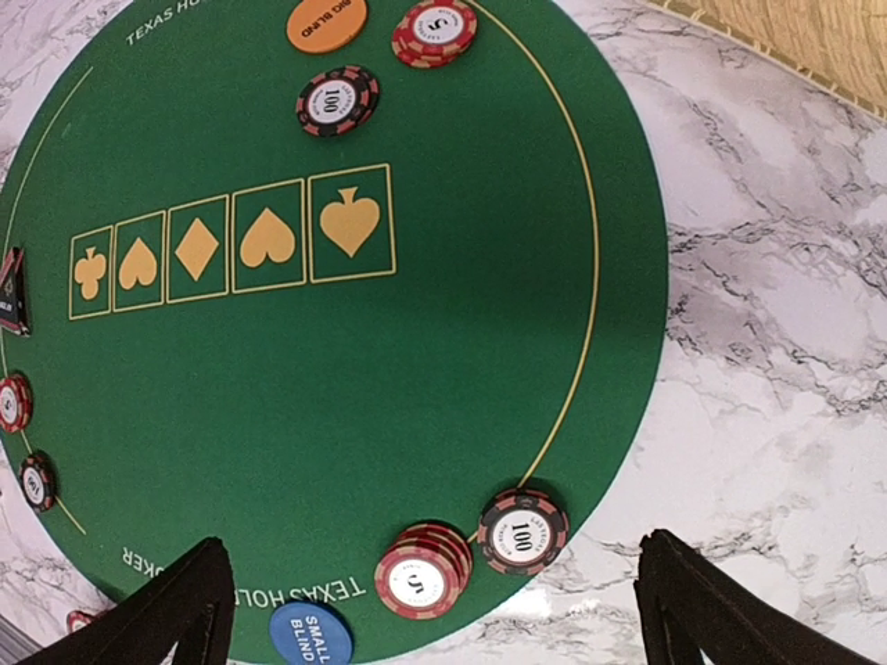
Input: Suppose a straight sweep across the picture passes the black chip seen at (523, 532) and then the orange disc seen at (329, 21). Does it end on the left or right side?
Output: left
Input: Which direction should the black chip seen at (523, 532) be nudged, left or right, to bring it sideways toward the orange disc seen at (329, 21) in the picture?
Output: left
Input: To make more packing room between the gripper and the blue disc seen at (312, 636), which direction should the blue disc seen at (312, 636) be pushed, as seen from the camera, right or left?
Output: left
